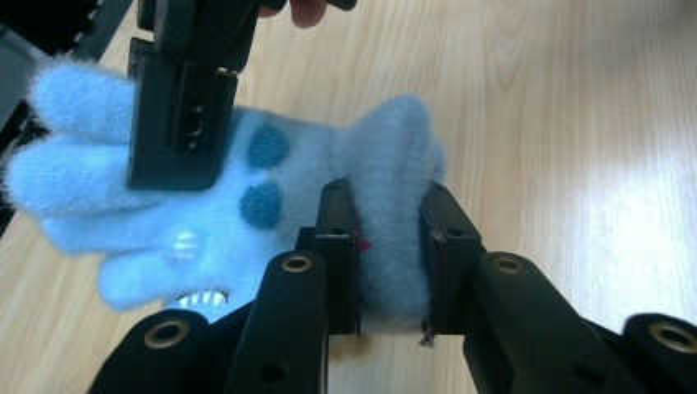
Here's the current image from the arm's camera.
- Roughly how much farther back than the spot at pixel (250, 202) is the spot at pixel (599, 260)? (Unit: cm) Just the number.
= 7.8
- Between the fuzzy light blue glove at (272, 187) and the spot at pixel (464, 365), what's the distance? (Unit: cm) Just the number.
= 14.4
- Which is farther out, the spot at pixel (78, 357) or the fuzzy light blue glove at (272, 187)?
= spot at pixel (78, 357)
